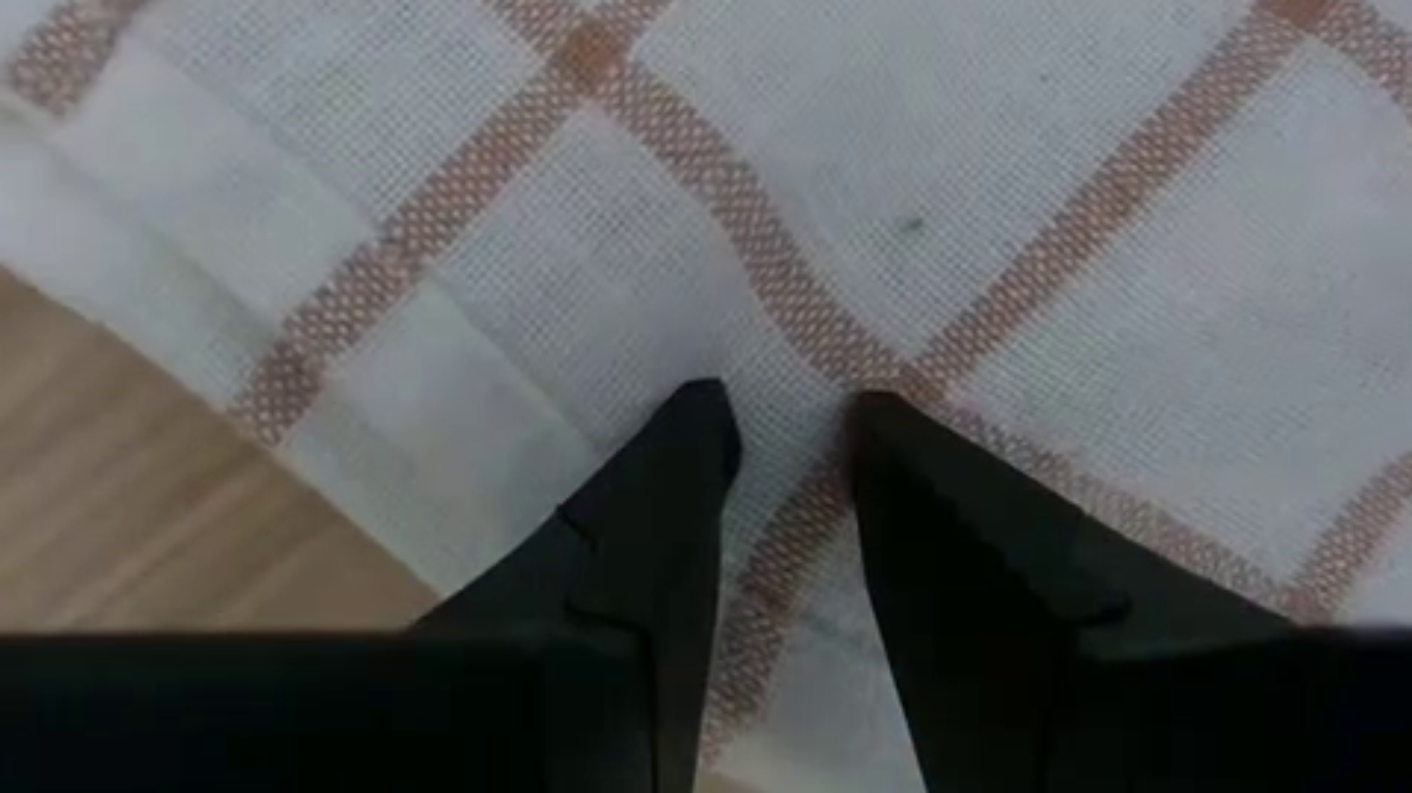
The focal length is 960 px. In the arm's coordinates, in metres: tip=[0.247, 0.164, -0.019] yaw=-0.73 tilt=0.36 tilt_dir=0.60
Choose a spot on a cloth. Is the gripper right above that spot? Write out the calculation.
Cloth: at (1036, 81)
Spot straight below the gripper: (794, 446)
Offset right in the picture ≈ 0.027 m
Offset up in the picture ≈ 0.042 m
Picture right, in the arm's axes = (cos(yaw), sin(yaw)) = (cos(-0.73), sin(-0.73)) = (0.745, -0.667)
Picture up, in the arm's axes = (-sin(yaw), cos(yaw)) = (0.667, 0.745)
Move = offset right × picture right + offset up × picture up = 0.027 × (0.745, -0.667) + 0.042 × (0.667, 0.745) = (0.048, 0.013) m
Target = tip + move = (0.247, 0.164) + (0.048, 0.013) = (0.295, 0.177) m
Length of the move = √(0.048² + 0.013²) = 0.050 m
Lined up (within 0.02 m)? 0.050 ≥ 0.02, so no
